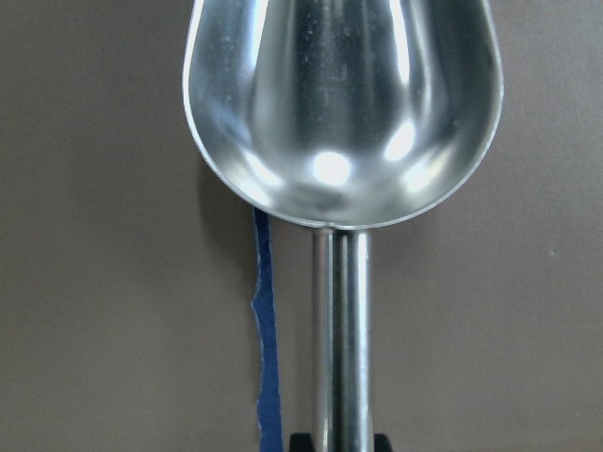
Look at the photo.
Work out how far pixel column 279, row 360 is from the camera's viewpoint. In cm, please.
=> 18.3 centimeters
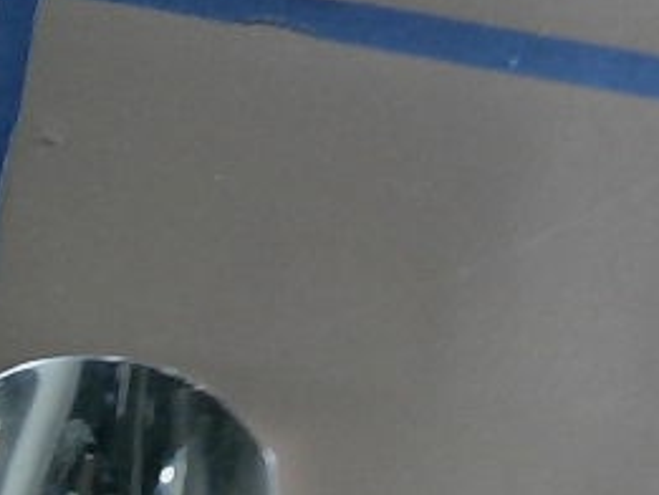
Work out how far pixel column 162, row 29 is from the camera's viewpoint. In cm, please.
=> 26.7 centimeters
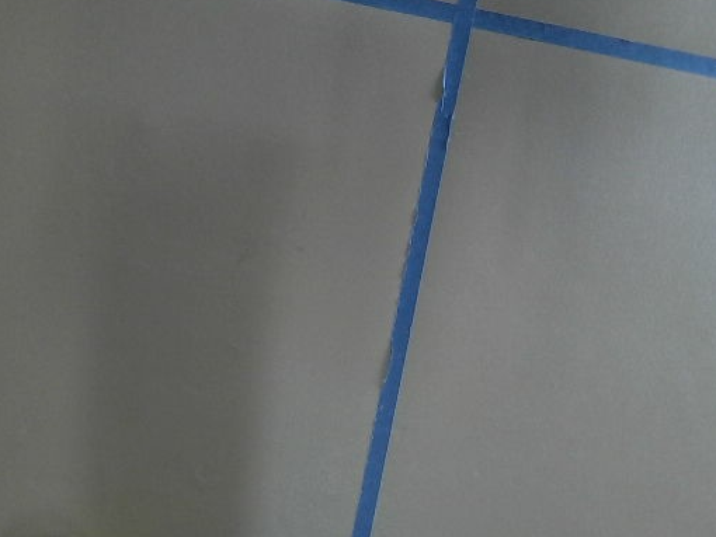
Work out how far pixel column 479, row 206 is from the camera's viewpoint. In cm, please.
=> 34.8 centimeters
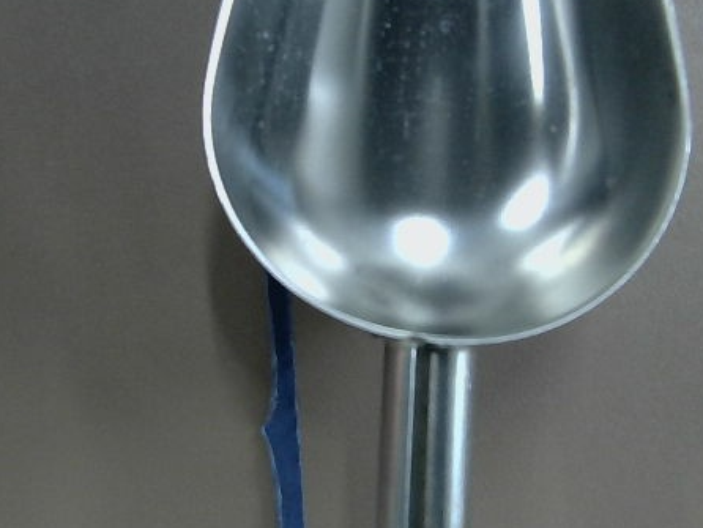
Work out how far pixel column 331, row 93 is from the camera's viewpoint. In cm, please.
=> 17.1 centimeters
